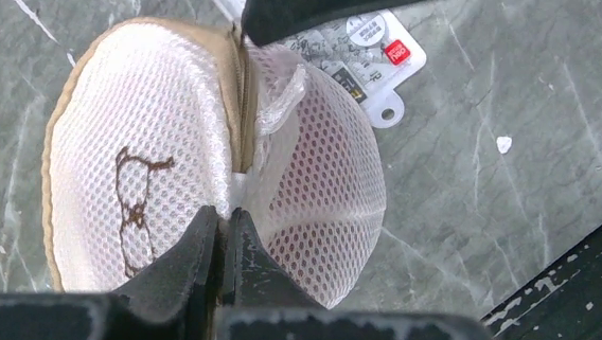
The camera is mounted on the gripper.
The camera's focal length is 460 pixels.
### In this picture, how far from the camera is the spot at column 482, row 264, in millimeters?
297 millimeters

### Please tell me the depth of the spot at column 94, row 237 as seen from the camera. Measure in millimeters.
191 millimeters

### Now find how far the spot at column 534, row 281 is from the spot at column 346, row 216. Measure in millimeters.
155 millimeters

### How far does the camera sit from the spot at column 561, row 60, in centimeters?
29.2 centimeters

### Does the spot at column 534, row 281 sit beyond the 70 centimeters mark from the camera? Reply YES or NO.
NO

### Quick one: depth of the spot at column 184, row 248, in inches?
4.0 inches

